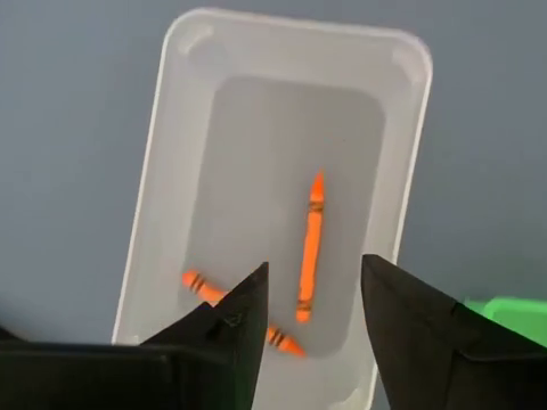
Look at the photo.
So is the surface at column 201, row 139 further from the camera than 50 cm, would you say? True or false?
False
